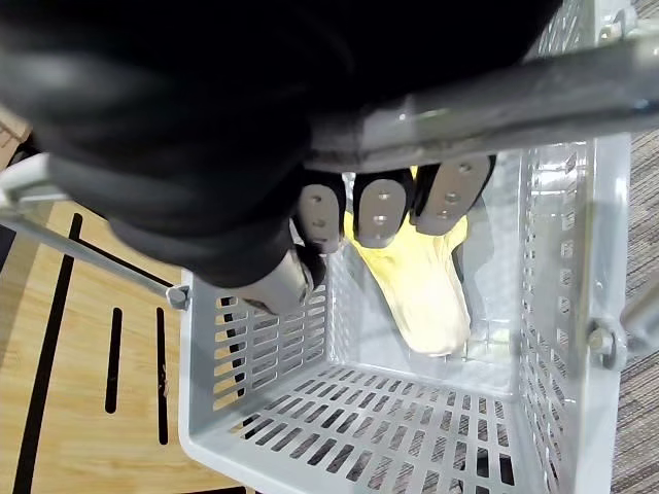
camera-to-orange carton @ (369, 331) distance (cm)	Orange carton not visible
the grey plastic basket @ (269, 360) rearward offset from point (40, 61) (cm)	24.8
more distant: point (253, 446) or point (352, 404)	point (352, 404)
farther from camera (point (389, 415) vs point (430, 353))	point (430, 353)
